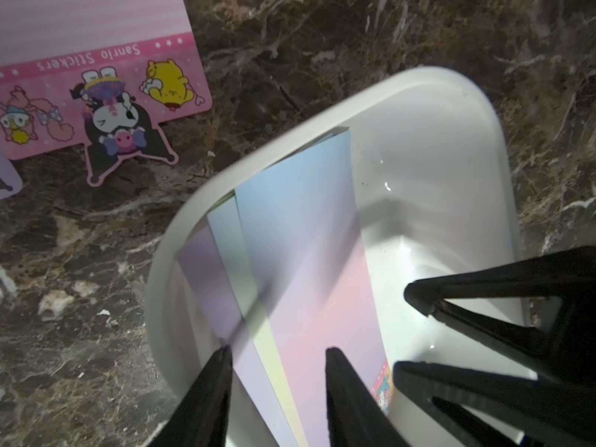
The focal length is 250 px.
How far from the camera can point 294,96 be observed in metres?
0.144

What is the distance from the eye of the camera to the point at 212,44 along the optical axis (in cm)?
12.1

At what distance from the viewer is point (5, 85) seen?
0.302 feet

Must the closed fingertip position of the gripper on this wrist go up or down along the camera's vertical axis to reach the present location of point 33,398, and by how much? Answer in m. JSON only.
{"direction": "down", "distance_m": 0.038}

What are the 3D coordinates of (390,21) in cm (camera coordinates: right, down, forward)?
(5.6, -11.8, 15.9)

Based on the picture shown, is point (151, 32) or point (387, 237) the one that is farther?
point (387, 237)

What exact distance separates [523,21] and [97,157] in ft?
0.995

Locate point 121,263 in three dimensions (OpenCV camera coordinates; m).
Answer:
(-0.093, 0.020, 0.124)

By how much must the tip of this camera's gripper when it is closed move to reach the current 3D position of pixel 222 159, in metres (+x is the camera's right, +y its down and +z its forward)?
(-0.032, -0.081, 0.039)

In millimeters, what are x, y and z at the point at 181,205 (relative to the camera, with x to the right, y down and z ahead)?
(-64, -9, 131)

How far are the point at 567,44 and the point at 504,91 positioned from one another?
7.8 cm

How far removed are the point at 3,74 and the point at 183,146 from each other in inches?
2.95

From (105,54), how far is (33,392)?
16.4 centimetres

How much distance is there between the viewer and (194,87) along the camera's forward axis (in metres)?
0.121

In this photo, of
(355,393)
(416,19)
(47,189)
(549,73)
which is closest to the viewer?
(355,393)

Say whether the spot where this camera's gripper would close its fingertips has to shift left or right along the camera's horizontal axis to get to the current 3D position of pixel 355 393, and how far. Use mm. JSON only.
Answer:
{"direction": "right", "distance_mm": 25}

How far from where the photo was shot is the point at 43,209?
106 mm

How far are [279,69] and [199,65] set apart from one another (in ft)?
0.142

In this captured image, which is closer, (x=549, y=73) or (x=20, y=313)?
(x=20, y=313)

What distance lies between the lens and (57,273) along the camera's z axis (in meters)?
0.113

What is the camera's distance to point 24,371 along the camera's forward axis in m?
0.115

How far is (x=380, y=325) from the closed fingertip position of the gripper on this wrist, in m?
0.128

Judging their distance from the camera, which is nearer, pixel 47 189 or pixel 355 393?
pixel 355 393

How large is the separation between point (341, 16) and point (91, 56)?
13.2 cm

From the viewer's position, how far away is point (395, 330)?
0.686 feet

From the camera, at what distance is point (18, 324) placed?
110 mm

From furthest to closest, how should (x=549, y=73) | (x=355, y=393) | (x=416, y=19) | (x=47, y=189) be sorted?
(x=549, y=73), (x=416, y=19), (x=47, y=189), (x=355, y=393)
